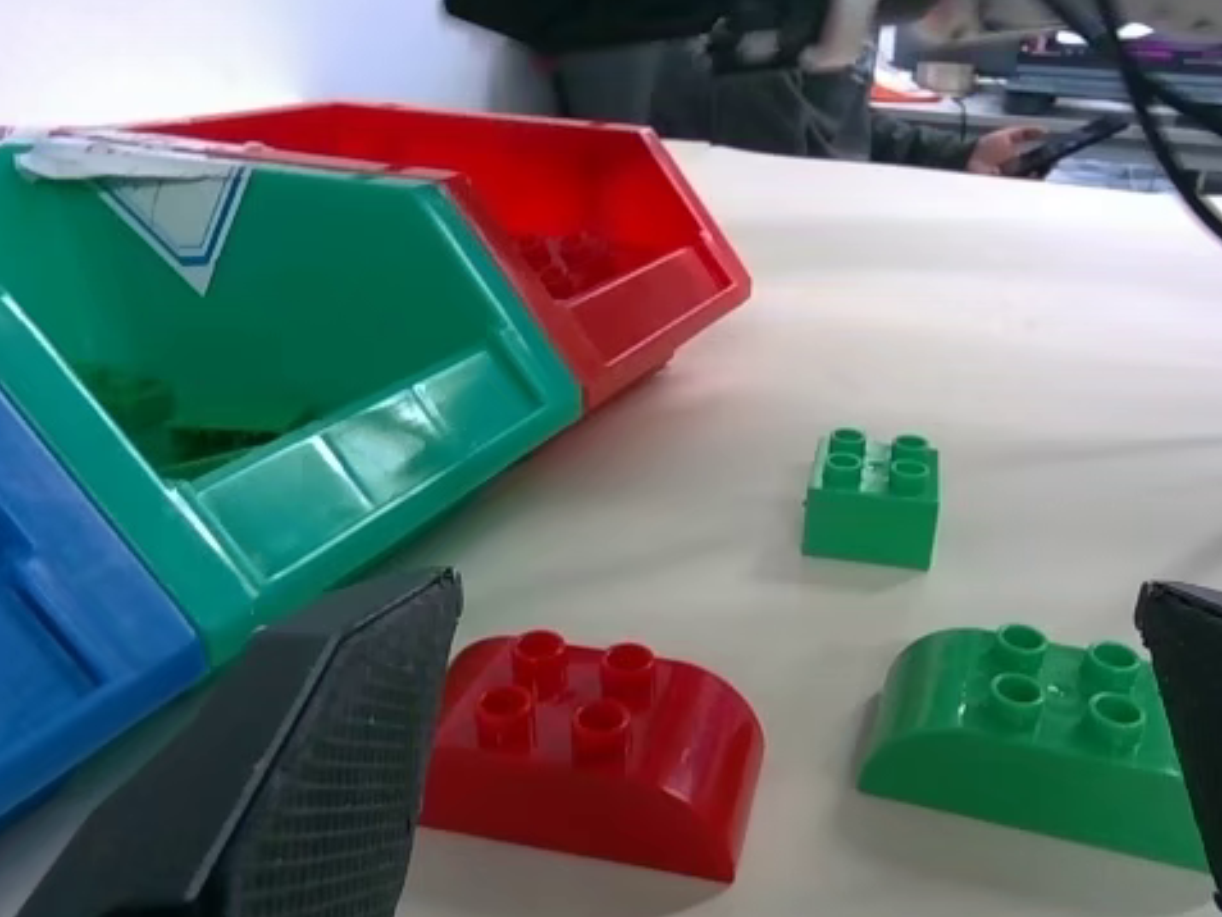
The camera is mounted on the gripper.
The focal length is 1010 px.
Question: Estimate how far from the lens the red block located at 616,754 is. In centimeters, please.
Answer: 15.8

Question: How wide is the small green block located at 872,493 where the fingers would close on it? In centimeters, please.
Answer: 3.2

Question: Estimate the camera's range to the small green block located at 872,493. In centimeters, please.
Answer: 24.2

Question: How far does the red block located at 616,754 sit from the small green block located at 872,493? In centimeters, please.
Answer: 10.9

